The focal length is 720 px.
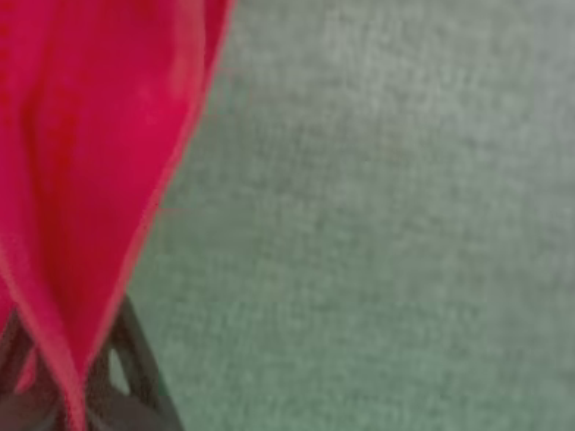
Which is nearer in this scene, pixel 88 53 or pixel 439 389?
pixel 88 53

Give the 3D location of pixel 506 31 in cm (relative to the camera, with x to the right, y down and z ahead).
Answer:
(3.2, -2.8, 12.0)

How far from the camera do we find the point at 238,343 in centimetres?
11.7

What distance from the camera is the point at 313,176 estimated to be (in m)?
0.117

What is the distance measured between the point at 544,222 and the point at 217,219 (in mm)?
49

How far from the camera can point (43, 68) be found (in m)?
0.100

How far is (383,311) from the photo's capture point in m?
0.121

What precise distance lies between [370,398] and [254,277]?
26 mm

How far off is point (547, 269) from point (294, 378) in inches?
1.63

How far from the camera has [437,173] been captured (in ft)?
0.394

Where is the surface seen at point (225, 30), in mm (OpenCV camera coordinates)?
(-9, -28, 110)

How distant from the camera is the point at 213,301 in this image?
0.116 meters

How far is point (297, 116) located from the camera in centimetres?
11.5

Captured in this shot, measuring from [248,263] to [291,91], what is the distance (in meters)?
0.027

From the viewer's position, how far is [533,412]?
128mm

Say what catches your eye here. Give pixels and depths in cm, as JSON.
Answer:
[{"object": "green glow", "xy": [446, 261], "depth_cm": 12.2}, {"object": "hem", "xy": [66, 128], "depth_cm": 9.9}]
